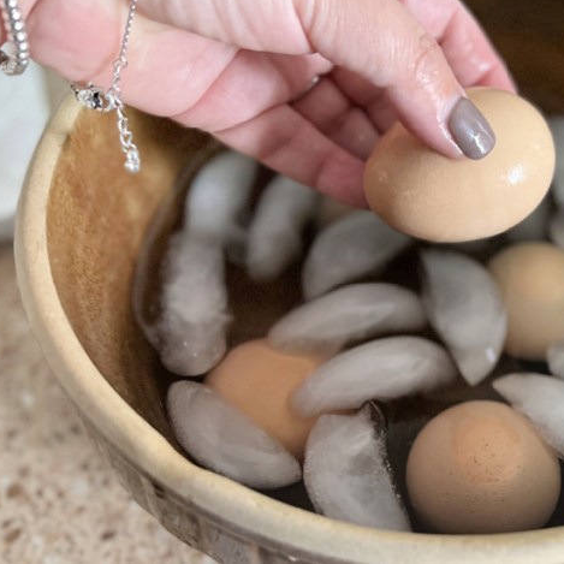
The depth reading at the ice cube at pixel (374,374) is 48.1 centimetres.
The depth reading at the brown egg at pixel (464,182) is 46.5 centimetres.
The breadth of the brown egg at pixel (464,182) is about 4.5 centimetres.
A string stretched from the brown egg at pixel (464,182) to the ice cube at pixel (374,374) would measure 6.8 centimetres.
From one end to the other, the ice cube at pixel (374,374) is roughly 5.1 centimetres.
